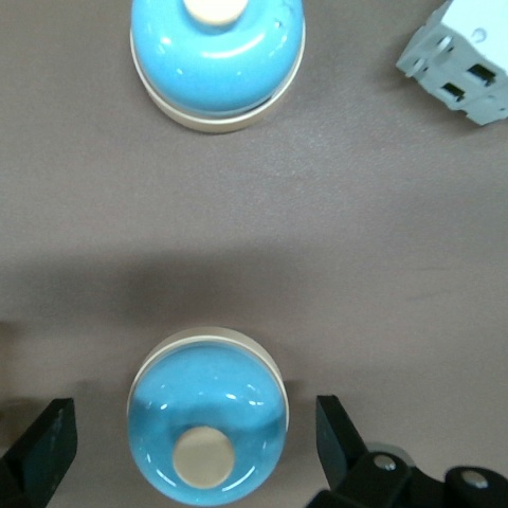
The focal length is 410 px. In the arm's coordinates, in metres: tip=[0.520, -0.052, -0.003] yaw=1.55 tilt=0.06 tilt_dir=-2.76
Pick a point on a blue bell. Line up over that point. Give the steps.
Blue bell: pixel (206, 423)
Where the gripper would land: (195, 404)
Gap right in the image ≈ 0.006 m
Gap up in the image ≈ 0.006 m (measured in the arm's xy plane; from this camera angle, the point appears below the landing spot)
Image right, in the arm's axes = (cos(yaw), sin(yaw)) = (cos(1.55), sin(1.55)) = (0.021, 1.000)
Image up, in the arm's axes = (-sin(yaw), cos(yaw)) = (-1.000, 0.021)
Move = gap right * image right + gap up * image up = 0.006 * (0.021, 1.000) + 0.006 * (-1.000, 0.021) = (-0.006, 0.006) m
New position = tip + move = (0.520, -0.052) + (-0.006, 0.006) = (0.514, -0.046) m
Distance to move = sqrt((-0.006)^2 + 0.006^2) = 0.008 m
Lined up before moving (within 0.02 m)? 0.008 < 0.02, so yes
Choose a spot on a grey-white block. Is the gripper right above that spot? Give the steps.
Grey-white block: pixel (491, 69)
Where the gripper would land: (195, 404)
Gap right in the image ≈ 0.098 m
Gap up in the image ≈ 0.119 m
Image right, in the arm's axes = (cos(yaw), sin(yaw)) = (cos(1.55), sin(1.55)) = (0.021, 1.000)
Image up, in the arm's axes = (-sin(yaw), cos(yaw)) = (-1.000, 0.021)
Move = gap right * image right + gap up * image up = 0.098 * (0.021, 1.000) + 0.119 * (-1.000, 0.021) = (-0.117, 0.100) m
New position = tip + move = (0.520, -0.052) + (-0.117, 0.100) = (0.403, 0.048) m
Distance to move = sqrt((-0.117)^2 + 0.100^2) = 0.154 m
Lined up (within 0.02 m)? 0.154 >= 0.02, so no
